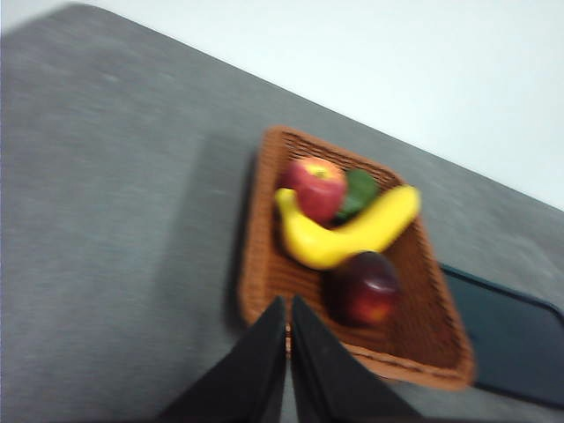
Compute the distance between the fingertips and the banana seen at <348, 233>.
Answer: 27.5 centimeters
How deep is the basket seen at <265, 229> relative to the fingertips, in the gripper's pointing direction?
Answer: 19.5 centimeters
how far is the basket seen at <265, 229> off the gripper centerline, left or right?
Answer: Left: 2.0 centimeters
Along the gripper's pointing direction, how far is the fingertip plane from the plum seen at <366, 287>?
Answer: 18.2 centimeters
Do we move right or left to line up with the plum seen at <366, 287>?
Answer: Right
